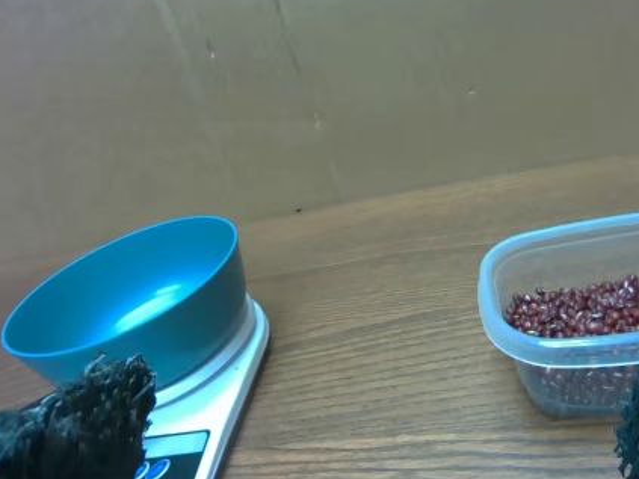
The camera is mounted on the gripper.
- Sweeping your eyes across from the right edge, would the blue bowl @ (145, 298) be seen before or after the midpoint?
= after
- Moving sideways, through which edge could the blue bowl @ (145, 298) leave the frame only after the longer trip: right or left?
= right
